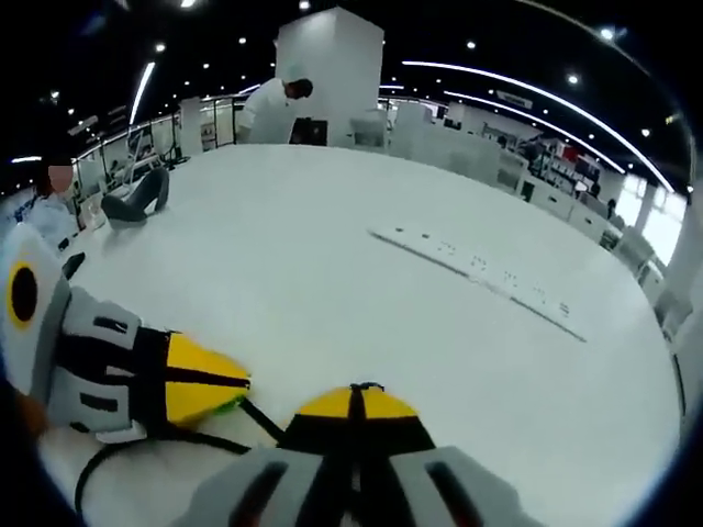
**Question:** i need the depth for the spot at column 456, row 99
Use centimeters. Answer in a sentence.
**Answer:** It's roughly 481.3 centimetres from the lens.

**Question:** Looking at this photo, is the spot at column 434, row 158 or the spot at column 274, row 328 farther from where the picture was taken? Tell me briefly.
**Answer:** The spot at column 434, row 158, by depth.

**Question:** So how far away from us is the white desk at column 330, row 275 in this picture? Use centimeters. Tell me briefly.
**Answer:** 21.8 centimetres from the camera.

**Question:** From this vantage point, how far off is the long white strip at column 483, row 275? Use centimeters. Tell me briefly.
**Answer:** Around 23.5 centimetres.

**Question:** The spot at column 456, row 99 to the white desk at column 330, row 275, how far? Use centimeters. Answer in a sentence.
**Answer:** I'd say 771.3 centimetres.

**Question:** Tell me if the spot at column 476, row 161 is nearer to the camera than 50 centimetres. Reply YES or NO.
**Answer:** NO

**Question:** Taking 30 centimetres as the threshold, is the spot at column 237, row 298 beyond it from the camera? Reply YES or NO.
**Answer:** NO

